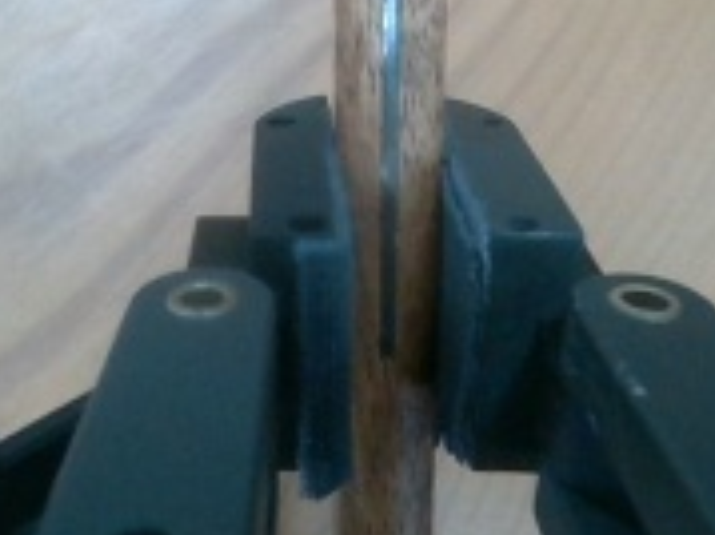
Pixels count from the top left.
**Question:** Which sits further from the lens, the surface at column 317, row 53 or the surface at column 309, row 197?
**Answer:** surface at column 317, row 53

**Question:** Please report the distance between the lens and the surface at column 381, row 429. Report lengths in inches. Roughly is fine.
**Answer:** 4

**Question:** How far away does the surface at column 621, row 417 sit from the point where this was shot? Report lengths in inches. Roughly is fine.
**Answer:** 3

